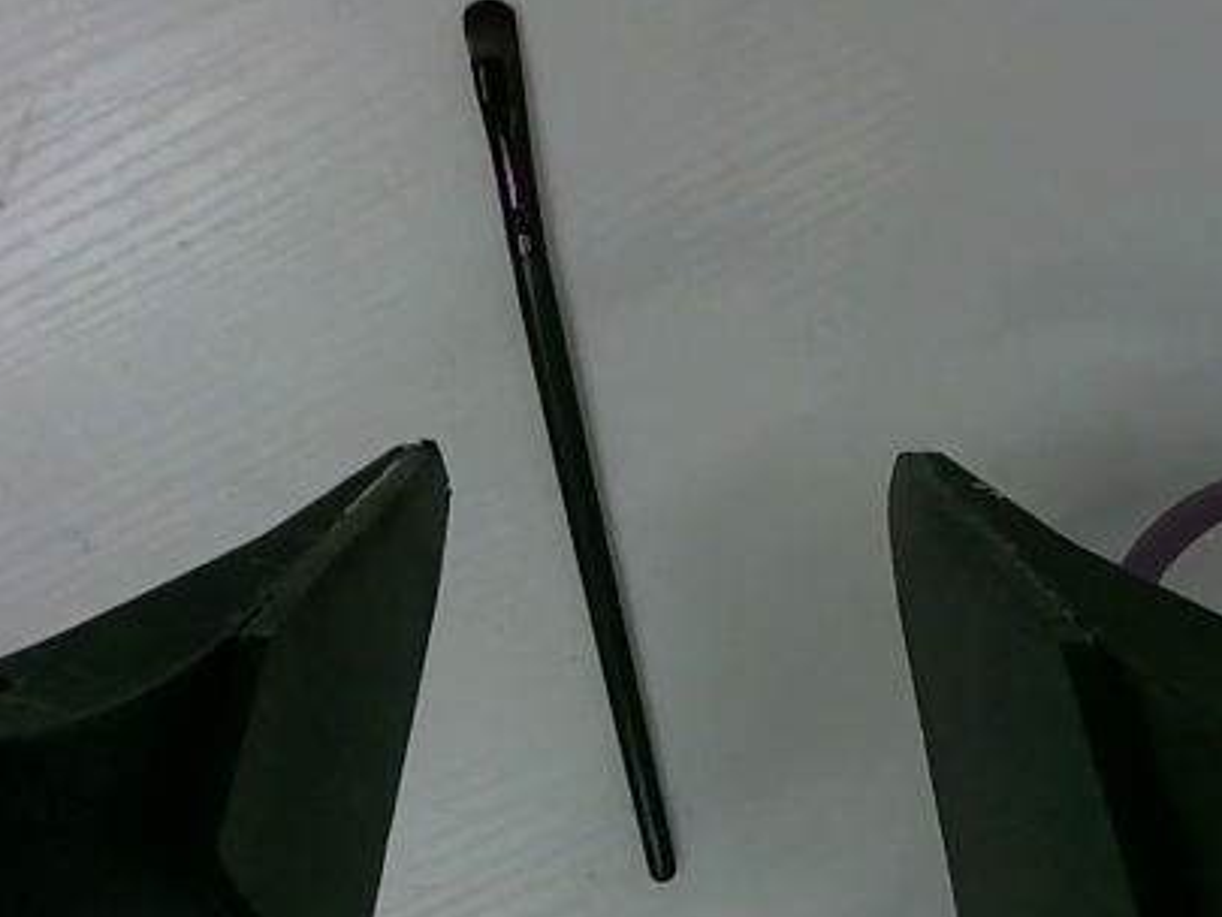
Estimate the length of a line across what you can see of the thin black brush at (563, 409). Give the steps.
True size: about 17.5 cm
Edge pixels: (486, 2), (652, 879)
Size in the image = sqrt((652 - 486)^2 + (879 - 2)^2) = 893 px
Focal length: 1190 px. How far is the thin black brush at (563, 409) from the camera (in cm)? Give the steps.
Depth = focal length * true size / size in the image = 1190 * 17.5 / 893 = 23.3 cm
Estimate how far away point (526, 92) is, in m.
0.24
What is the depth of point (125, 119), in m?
0.23
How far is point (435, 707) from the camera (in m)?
0.23
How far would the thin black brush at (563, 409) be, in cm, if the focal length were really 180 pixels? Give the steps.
Depth = focal length * true size / size in the image = 180 * 17.5 / 893 = 3.5 cm
